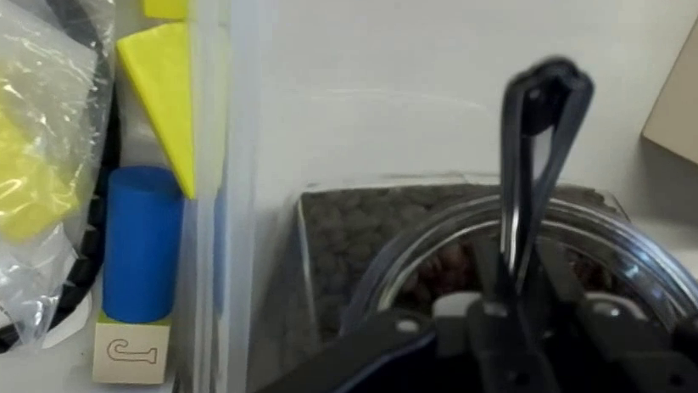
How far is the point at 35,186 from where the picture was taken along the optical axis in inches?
9.45

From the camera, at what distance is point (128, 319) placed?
0.274m

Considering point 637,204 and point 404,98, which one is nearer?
point 404,98

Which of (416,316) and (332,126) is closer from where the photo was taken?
(416,316)

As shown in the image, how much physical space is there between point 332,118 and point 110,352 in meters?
0.142

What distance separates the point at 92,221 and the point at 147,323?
5.0cm

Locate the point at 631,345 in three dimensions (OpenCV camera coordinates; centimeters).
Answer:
(5.1, 2.7, 10.8)

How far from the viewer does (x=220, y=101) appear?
235 mm

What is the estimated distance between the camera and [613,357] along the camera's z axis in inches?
3.99

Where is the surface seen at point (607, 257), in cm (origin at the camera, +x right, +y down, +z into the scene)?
(8.5, 2.0, 19.9)

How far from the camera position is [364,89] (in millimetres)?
286

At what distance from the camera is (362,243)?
20.8 cm

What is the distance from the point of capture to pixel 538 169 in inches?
5.65

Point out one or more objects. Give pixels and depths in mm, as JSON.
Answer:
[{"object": "spoon", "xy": [517, 203], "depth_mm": 146}]

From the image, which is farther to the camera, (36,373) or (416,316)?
(36,373)

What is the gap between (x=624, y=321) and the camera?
120 millimetres

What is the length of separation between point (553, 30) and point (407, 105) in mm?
78

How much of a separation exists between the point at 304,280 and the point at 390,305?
4.2 centimetres
